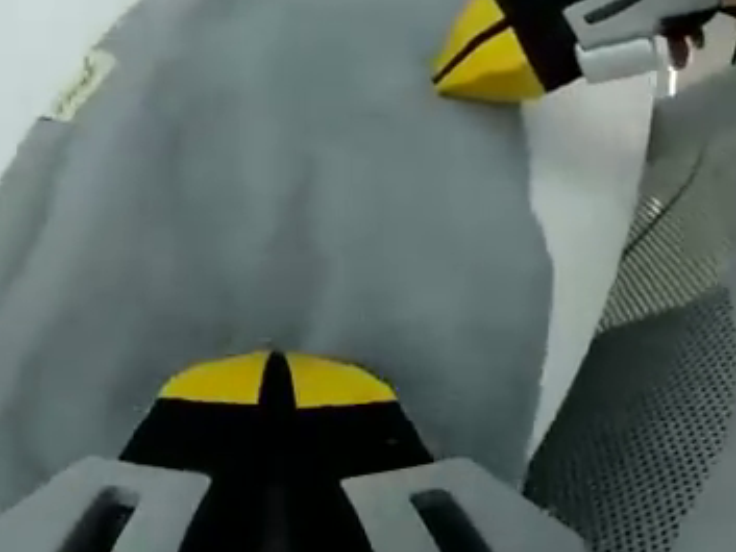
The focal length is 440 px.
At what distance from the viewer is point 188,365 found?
4.64 inches

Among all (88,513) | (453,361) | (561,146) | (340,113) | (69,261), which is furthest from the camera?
(561,146)

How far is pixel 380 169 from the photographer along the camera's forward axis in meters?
0.159

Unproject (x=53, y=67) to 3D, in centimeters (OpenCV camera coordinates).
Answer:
(-13.5, -8.6, 14.0)

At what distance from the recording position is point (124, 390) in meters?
0.108

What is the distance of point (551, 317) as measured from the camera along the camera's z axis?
165 millimetres

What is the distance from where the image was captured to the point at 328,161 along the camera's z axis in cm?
15.4

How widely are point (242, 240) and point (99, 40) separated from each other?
0.122m

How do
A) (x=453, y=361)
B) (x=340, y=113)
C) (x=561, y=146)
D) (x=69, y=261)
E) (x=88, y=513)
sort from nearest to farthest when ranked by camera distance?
(x=88, y=513) < (x=69, y=261) < (x=453, y=361) < (x=340, y=113) < (x=561, y=146)

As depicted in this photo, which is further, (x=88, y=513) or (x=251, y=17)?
(x=251, y=17)

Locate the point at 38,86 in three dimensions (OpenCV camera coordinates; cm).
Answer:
(-13.7, -7.5, 13.5)

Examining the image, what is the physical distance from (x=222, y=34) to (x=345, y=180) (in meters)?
0.090

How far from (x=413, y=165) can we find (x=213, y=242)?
0.080 meters

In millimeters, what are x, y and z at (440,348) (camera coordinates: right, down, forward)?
(24, 24, 142)

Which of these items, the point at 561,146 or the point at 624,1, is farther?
the point at 561,146

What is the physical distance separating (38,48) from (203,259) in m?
0.138

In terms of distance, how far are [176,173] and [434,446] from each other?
4.90 inches

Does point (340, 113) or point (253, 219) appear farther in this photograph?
point (340, 113)

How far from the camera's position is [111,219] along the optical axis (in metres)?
0.124

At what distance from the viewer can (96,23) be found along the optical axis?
0.154m

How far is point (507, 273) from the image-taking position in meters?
0.162

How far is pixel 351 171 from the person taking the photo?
155 mm

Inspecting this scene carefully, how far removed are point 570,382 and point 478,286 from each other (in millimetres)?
57
